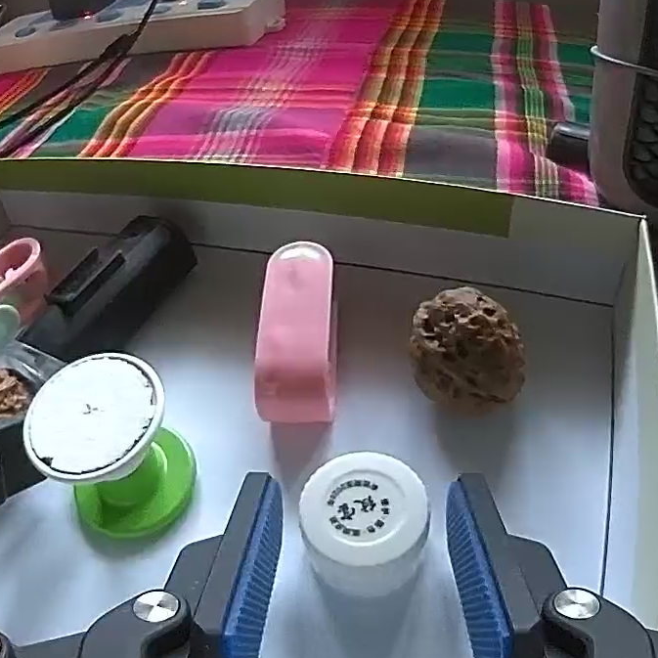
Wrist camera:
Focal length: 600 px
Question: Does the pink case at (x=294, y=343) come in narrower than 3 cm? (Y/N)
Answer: Y.

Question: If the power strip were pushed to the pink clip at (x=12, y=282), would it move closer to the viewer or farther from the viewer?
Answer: Closer.

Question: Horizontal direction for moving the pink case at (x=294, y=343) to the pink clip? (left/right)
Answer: Left.

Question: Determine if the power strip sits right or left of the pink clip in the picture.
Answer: Right.

